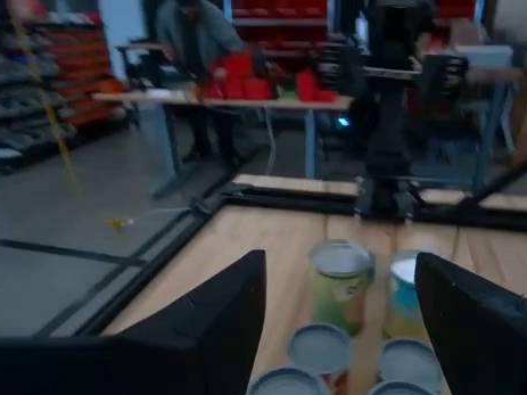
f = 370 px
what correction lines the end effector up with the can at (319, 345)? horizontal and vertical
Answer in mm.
left 8 mm and down 193 mm

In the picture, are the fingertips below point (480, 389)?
no

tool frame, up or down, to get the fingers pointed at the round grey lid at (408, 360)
down

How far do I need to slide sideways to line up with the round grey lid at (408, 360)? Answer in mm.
right 76 mm

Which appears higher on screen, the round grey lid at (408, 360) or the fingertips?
the fingertips

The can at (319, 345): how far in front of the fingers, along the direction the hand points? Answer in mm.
197 mm

